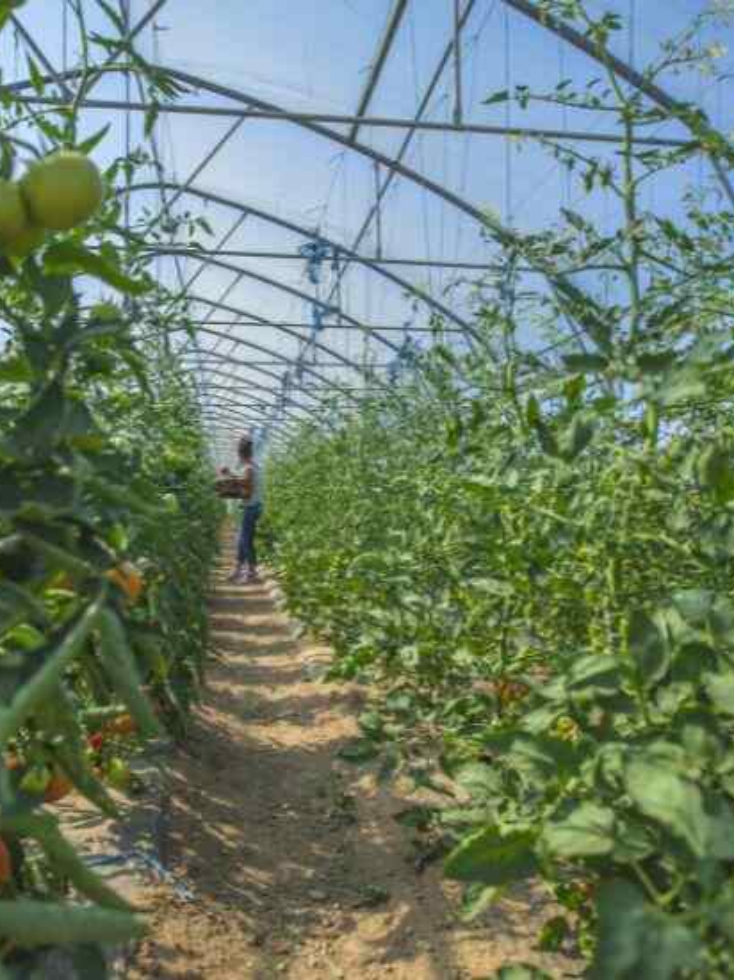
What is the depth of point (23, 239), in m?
0.776
